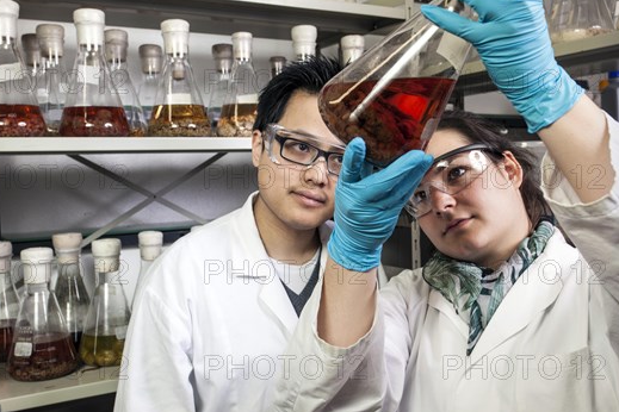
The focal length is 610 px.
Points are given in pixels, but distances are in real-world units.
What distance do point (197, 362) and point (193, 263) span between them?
199 millimetres

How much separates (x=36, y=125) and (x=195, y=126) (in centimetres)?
33

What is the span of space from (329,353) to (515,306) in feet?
1.09

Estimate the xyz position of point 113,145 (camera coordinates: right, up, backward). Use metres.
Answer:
(-0.41, 0.13, -1.28)

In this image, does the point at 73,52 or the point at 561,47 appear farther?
the point at 73,52

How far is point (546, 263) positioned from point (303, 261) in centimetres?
54

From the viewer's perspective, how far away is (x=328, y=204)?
1.23 m

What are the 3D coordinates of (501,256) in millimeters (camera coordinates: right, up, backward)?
(342, -90, -1079)

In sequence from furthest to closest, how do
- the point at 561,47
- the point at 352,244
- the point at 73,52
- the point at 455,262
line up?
the point at 73,52
the point at 561,47
the point at 455,262
the point at 352,244

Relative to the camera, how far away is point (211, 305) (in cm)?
124

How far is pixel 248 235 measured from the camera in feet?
4.37

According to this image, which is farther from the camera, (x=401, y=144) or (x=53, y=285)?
(x=53, y=285)

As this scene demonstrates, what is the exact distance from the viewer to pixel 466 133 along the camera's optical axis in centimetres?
108

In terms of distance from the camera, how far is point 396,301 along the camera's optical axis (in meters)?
1.17

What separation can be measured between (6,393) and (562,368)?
105cm

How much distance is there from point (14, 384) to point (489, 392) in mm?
959

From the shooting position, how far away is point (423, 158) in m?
0.76

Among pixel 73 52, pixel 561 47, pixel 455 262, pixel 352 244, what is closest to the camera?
pixel 352 244

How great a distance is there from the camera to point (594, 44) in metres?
1.36

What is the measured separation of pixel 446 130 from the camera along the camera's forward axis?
1.10 metres

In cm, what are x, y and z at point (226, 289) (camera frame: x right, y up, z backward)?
(-17, -17, -127)

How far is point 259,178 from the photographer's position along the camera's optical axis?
1.30 meters

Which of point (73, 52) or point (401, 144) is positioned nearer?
point (401, 144)
